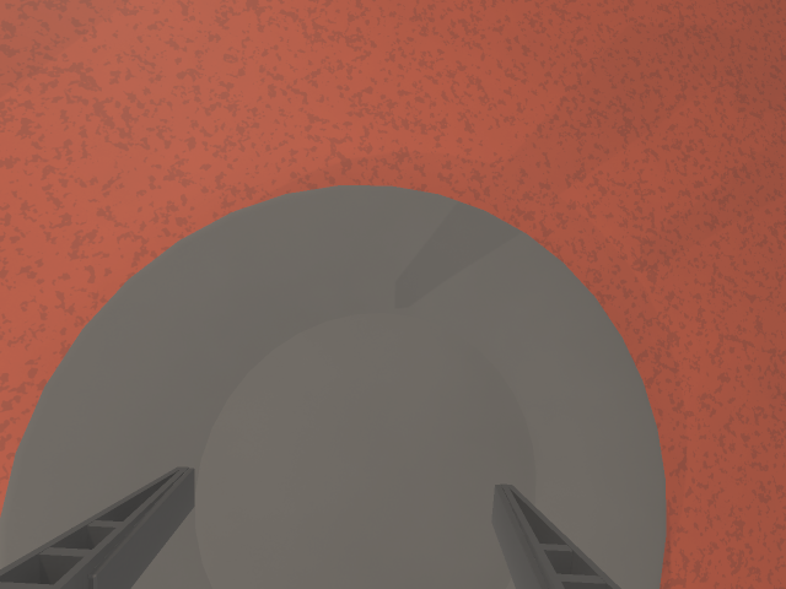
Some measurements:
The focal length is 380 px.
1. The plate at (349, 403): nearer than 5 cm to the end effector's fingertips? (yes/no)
no
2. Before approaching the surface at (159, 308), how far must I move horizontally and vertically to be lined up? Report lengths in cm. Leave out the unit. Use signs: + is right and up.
(-7.9, 4.7)
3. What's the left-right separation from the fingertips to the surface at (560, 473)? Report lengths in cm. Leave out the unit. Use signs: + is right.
9.6
